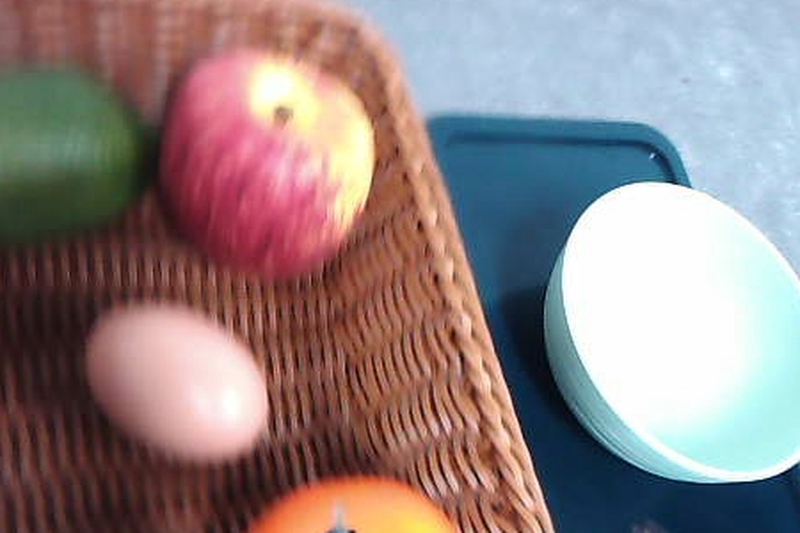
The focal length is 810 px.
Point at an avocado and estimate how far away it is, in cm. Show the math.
Location: (25, 153)
Edge pixels: (29, 70), (29, 240)
Size in pixels = 240 - 70 = 170 px
Physical size ≈ 5.2 cm
Distance = focal length · physical size / size in pixels = 810 · 5.2 / 170 = 24.8 cm
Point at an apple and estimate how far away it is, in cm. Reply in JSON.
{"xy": [267, 162], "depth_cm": 25.8}
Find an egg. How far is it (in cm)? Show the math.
Location: (171, 375)
Edge pixels: (90, 337), (265, 425)
Size in pixels = √((265 - 90)² + (425 - 337)²) = 196 px
Physical size ≈ 5.9 cm
Distance = focal length · physical size / size in pixels = 810 · 5.9 / 196 = 24.4 cm
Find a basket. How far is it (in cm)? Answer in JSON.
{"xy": [38, 503], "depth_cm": 25.2}
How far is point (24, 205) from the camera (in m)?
0.246
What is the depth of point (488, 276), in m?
0.379
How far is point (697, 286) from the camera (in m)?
0.400
